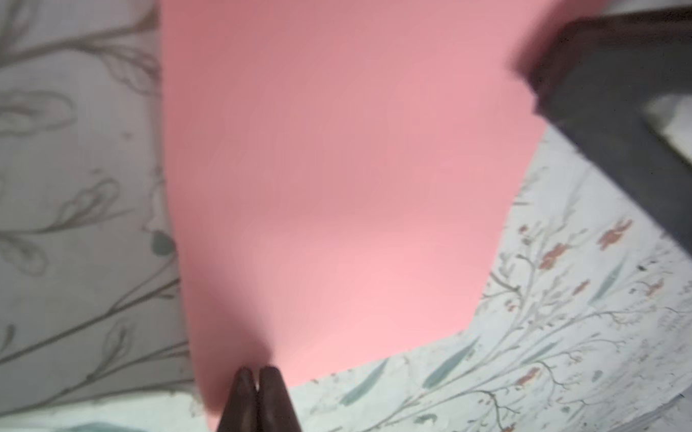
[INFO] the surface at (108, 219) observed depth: 0.05 meters.
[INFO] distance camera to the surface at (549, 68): 0.08 meters.
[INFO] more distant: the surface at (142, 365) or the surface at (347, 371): The surface at (347, 371).
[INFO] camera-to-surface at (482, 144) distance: 0.09 meters.
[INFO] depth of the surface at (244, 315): 0.08 meters.
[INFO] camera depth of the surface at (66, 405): 0.07 meters.
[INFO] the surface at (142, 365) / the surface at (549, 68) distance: 0.11 meters.
